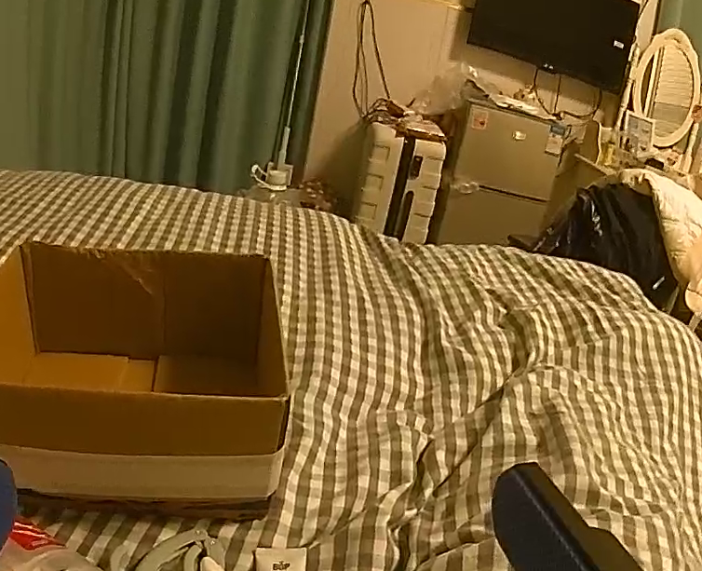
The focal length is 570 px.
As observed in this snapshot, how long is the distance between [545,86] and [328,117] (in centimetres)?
95.8

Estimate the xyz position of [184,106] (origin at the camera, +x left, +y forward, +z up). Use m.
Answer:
(0.703, 2.339, 0.784)

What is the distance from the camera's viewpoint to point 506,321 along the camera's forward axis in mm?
653

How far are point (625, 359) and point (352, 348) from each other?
11.95 inches

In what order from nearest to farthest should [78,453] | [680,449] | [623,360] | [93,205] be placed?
[78,453], [680,449], [623,360], [93,205]

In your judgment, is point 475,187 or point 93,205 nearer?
point 93,205

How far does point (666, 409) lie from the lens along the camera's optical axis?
0.52 metres

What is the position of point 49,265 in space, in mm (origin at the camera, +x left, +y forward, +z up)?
(250, 433, 18)

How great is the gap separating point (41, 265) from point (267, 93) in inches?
81.95

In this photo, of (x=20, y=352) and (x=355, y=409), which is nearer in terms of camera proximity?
(x=20, y=352)

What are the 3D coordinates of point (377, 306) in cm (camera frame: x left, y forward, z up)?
(-3.0, 64.8, -2.4)

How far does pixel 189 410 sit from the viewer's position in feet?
1.00

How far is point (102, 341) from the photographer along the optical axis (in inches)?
18.69

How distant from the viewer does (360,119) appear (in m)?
2.36

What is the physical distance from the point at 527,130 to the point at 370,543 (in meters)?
1.94

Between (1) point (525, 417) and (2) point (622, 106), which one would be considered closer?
(1) point (525, 417)

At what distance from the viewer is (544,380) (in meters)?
0.52

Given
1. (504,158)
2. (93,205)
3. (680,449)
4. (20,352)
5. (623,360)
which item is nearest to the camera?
(20,352)

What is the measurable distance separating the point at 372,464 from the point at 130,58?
7.534 feet

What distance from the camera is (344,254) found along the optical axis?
0.75m

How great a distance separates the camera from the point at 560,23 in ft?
7.01

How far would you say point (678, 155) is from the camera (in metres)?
2.28

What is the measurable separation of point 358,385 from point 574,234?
3.681 ft
